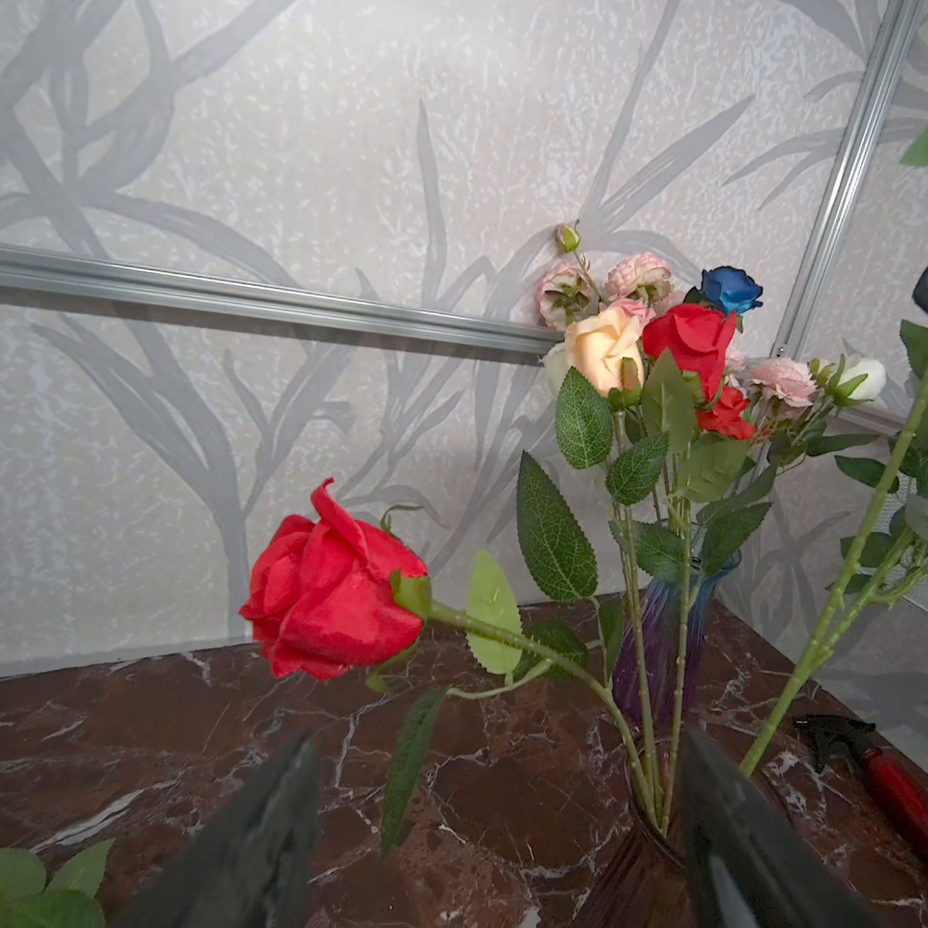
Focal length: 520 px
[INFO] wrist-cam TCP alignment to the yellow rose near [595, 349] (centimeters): right 6.1, up 0.6
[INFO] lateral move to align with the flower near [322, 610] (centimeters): left 5.0
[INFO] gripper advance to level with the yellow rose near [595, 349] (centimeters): 23.9
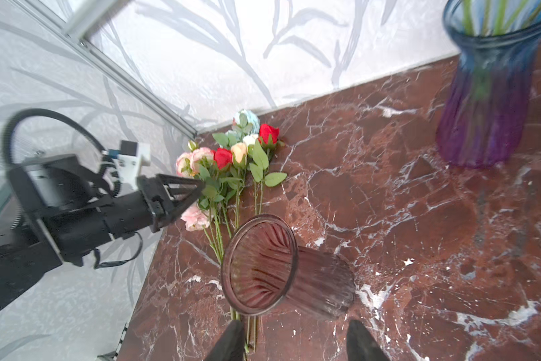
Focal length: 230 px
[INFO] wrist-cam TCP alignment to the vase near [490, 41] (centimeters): right 17.9, up 11.4
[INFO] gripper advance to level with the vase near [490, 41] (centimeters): 17.6
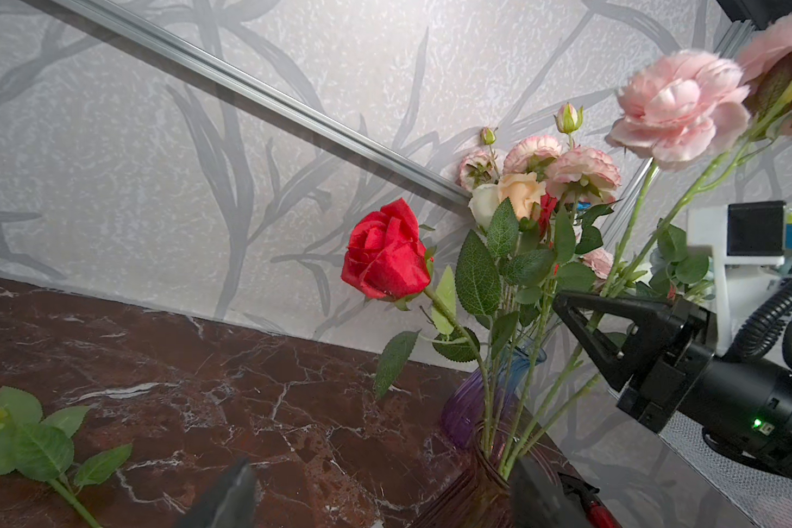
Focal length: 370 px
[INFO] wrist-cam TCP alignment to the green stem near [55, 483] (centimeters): left 31.2, down 24.2
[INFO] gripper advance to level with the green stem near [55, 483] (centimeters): 17.2
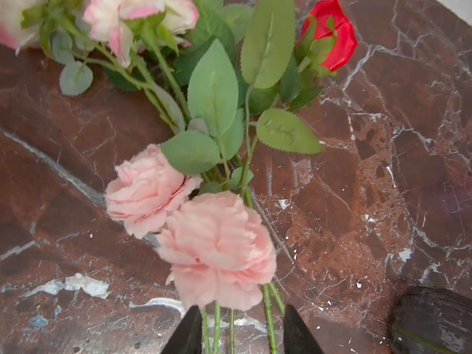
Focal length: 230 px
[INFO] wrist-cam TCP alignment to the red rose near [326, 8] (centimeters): right 8.3, up 13.7
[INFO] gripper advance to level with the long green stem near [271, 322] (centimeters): 7.6
